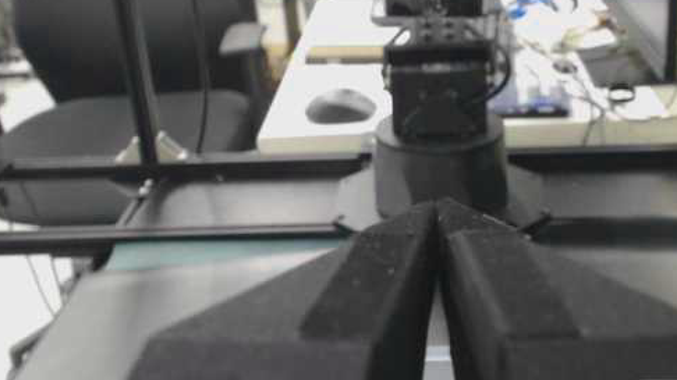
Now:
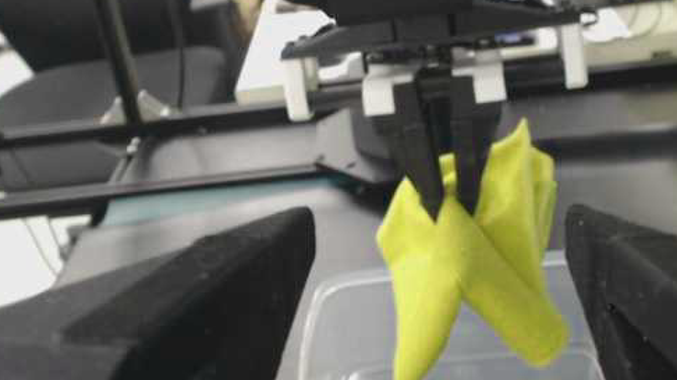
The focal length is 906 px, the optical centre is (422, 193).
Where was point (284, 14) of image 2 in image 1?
[314, 65]
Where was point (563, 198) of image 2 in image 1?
hidden
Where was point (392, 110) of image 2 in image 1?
moved
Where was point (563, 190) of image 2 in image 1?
hidden
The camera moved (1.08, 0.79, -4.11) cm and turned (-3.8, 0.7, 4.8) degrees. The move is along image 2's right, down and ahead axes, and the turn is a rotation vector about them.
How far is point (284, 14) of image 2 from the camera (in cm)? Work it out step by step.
In image 1: (314, 65)
Lens distortion: small
With the camera's turn undone = (314, 65) rotated by (3.8, -0.7, -4.8) degrees = (288, 13)
Disparity in x = 288 - 284 = 4 px, too small to triangulate
Depth by eye ≈ 141.1 cm
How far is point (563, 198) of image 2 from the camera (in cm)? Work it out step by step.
In image 1: hidden, so can't triangulate
Depth by eye ≈ 75.4 cm
